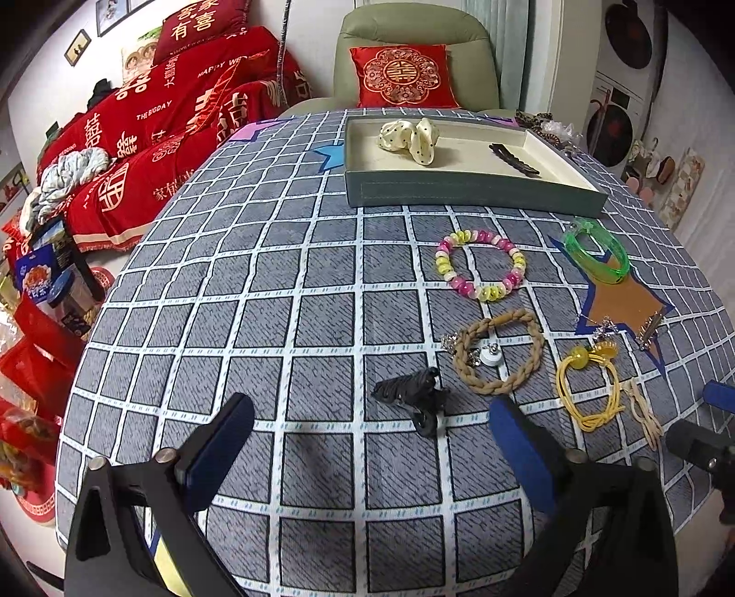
### Could you tell me how far apart the black hair clip @ (x=413, y=397) and the cream dotted scrunchie @ (x=410, y=137) really are in inches?
10.5 inches.

### does the red cushion @ (x=404, y=76) sit further than 24 inches away from the lens
Yes.

### Checking: how far is pixel (x=356, y=434) from my camera right now in inches?
4.9 inches.

